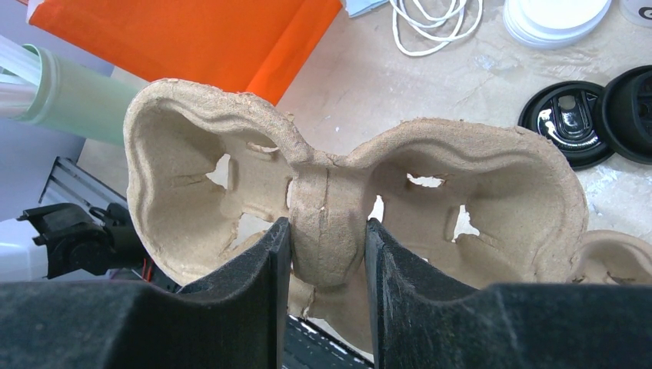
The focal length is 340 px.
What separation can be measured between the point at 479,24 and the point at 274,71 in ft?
0.815

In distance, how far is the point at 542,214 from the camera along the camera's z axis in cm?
13.9

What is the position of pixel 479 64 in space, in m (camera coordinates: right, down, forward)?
(0.163, -0.138, 0.367)

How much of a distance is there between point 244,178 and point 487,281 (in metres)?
0.136

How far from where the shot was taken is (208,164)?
0.602ft

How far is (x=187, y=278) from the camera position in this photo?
0.560 feet

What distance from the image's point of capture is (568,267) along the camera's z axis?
5.34 inches

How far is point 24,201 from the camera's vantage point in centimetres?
62.5

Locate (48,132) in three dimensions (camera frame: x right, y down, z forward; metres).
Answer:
(-0.526, -0.106, 0.611)

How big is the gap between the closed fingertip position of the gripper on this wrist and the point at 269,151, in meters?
0.051

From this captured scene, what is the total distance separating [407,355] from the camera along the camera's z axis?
6.7 cm

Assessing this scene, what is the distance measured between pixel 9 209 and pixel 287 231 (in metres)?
0.753

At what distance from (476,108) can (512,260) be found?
25.5 cm

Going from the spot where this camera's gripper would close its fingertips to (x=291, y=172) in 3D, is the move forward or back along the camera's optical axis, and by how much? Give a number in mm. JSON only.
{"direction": "forward", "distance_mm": 25}

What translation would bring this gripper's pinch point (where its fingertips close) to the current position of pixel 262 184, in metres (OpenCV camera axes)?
(-0.037, -0.018, 0.035)

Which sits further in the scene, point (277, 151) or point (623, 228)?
point (623, 228)

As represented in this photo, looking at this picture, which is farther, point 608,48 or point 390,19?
point 390,19

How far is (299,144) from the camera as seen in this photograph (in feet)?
0.409

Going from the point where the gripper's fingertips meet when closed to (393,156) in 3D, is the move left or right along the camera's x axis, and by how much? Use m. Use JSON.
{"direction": "right", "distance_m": 0.026}

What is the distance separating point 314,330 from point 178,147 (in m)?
0.310

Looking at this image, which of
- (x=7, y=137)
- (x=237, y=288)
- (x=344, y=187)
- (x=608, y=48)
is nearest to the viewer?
(x=237, y=288)

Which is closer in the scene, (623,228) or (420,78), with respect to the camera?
(623,228)

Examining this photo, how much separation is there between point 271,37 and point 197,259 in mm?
305

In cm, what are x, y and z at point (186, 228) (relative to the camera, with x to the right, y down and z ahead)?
(-8.1, 2.1, 18.5)

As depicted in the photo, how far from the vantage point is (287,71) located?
445 millimetres

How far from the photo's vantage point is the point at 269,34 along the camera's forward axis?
1.274ft

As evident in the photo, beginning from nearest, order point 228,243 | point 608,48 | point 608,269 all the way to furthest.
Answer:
point 228,243
point 608,269
point 608,48
